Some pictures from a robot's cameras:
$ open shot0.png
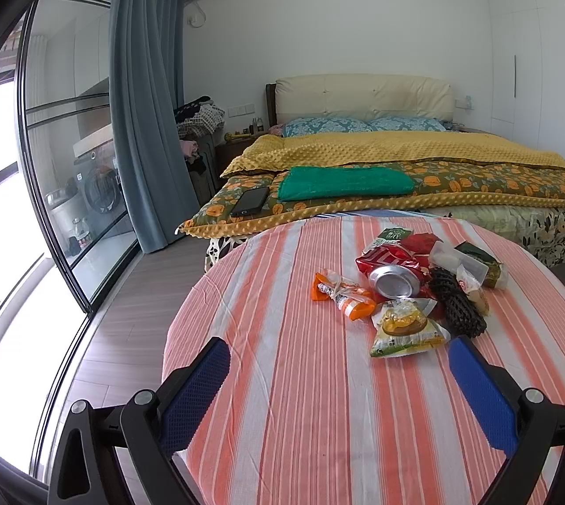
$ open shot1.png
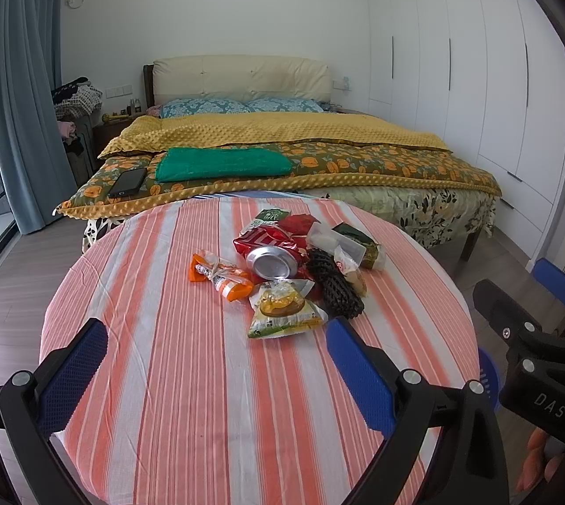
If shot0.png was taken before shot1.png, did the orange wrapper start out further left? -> No.
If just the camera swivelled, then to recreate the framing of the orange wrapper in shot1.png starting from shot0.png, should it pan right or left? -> Right.
